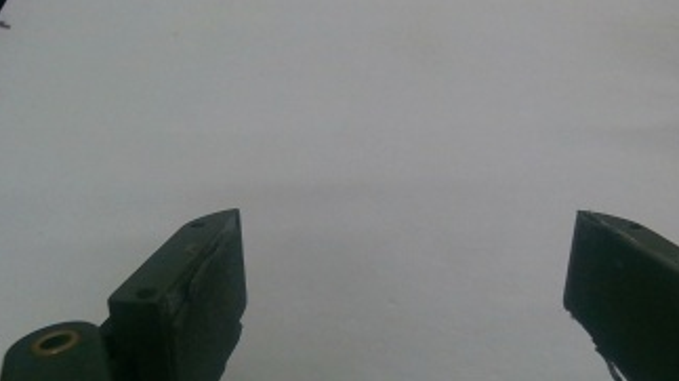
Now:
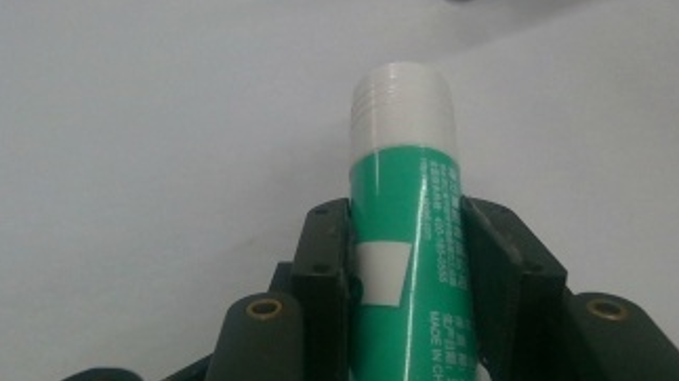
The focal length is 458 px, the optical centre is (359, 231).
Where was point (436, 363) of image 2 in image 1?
out of view
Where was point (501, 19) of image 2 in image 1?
out of view
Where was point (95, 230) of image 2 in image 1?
[480, 308]
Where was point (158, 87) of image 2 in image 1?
[523, 187]
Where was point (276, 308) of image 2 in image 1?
on the gripper
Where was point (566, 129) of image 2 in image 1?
out of view
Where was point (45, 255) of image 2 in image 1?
[440, 317]
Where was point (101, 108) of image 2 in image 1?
[477, 192]
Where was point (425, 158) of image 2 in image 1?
out of view
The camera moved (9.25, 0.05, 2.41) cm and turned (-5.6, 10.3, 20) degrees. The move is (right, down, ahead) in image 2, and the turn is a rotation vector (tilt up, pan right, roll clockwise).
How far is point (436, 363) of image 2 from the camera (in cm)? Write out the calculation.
In image 1: out of view, so can't triangulate
Estimated depth ≈ 7.4 cm
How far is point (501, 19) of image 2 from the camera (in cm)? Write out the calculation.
In image 1: out of view, so can't triangulate
Estimated depth ≈ 19.8 cm
